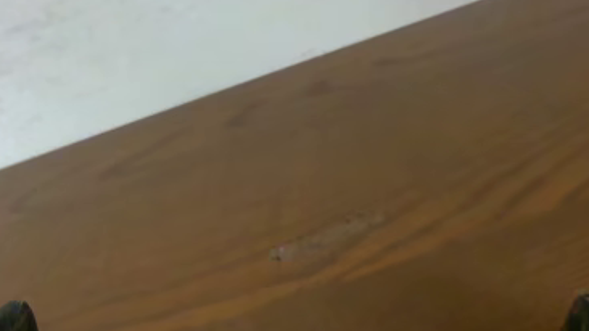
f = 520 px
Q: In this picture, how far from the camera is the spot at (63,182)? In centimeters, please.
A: 54.0 cm
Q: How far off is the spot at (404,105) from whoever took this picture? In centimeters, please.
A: 46.9 cm
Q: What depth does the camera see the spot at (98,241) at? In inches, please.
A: 17.1 in
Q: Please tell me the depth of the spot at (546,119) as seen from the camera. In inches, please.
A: 15.4 in
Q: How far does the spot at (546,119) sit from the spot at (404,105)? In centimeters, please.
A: 12.0 cm
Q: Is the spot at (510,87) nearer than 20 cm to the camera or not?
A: nope
